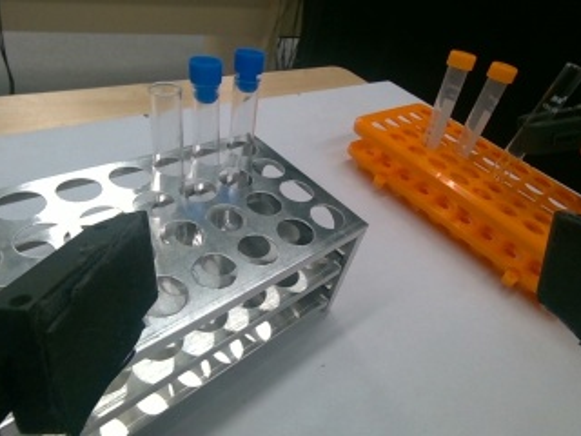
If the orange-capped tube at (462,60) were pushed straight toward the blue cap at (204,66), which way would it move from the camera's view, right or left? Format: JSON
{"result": "left"}
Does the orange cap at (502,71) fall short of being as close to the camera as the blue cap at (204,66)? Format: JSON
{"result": "yes"}
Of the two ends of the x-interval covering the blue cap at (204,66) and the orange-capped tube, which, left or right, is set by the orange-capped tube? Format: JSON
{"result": "right"}
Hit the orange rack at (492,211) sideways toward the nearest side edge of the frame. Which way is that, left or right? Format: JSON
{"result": "right"}
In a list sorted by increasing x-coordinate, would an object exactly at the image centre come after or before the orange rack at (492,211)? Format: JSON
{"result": "before"}
